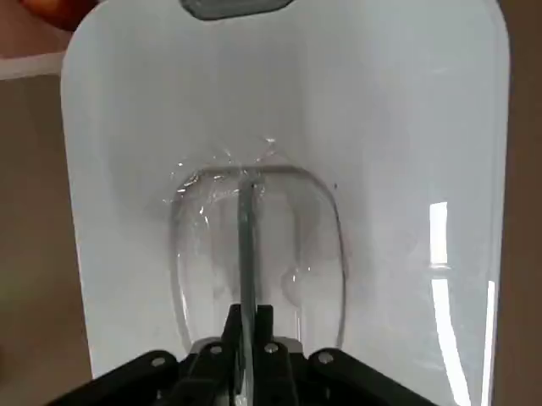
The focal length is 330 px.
In this picture, how far from the camera is the spot at pixel column 196, row 113 (cm)? Number only. Answer: 17.7
Can you tell if the spot at pixel column 122, row 297 is more than 10 cm away from the camera? Answer: Yes
Guess how far the spot at pixel column 148, row 222 is from the lens. [cm] Number only. Answer: 18.8
Range to the spot at pixel column 469, row 90 (cm)? Number only. Answer: 15.0
Which is closer: the spot at pixel column 439, row 63, the spot at pixel column 180, row 89? Answer: spot at pixel column 439, row 63
Can you tell how far the spot at pixel column 251, row 165 is from the camera (cm)? Number only. Answer: 17.3
